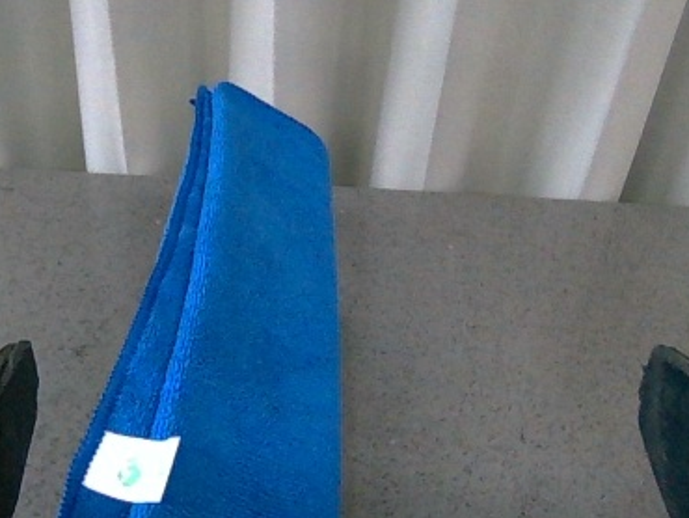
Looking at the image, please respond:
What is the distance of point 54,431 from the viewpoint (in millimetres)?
431

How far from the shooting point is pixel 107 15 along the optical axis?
58.7 cm

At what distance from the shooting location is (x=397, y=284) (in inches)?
23.51

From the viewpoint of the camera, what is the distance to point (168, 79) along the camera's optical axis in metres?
0.655

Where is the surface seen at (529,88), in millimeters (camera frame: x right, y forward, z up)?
(168, 692, 156)

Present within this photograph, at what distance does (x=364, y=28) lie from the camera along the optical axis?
25.31 inches

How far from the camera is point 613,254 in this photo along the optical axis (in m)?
0.667

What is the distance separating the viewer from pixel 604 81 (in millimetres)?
660

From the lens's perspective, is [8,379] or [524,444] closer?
[8,379]

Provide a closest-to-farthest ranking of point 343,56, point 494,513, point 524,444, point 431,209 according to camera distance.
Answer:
point 494,513 → point 524,444 → point 343,56 → point 431,209

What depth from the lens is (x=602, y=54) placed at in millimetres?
651

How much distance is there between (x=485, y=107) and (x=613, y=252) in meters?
0.169

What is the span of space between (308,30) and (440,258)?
221 millimetres

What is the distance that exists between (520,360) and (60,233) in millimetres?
378

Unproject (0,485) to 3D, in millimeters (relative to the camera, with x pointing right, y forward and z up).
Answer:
(-42, 87, -28)

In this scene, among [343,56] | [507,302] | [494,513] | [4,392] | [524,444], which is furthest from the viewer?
[343,56]

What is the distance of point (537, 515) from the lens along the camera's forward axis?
16.83 inches

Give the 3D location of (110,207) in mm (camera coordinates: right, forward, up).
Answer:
(-211, 650, 46)

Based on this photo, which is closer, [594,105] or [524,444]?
[524,444]

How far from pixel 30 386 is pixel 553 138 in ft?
2.201

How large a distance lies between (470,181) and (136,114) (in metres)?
0.326

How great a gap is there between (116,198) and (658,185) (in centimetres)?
52.1

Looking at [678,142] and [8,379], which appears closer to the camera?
[8,379]
